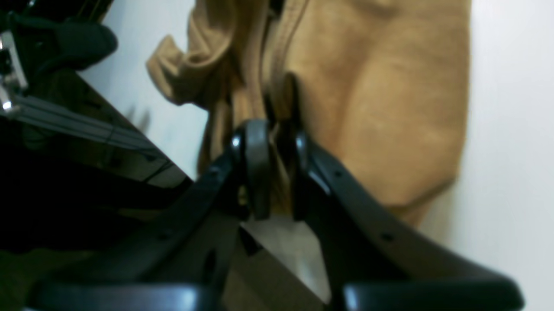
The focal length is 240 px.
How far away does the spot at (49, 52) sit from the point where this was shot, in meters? 0.209m.
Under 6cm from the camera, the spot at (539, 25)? No.
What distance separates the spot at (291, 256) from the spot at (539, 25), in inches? 7.7in.
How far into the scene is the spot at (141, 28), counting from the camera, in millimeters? 345mm.
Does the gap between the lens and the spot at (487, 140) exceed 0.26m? No.
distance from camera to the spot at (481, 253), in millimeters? 116mm.
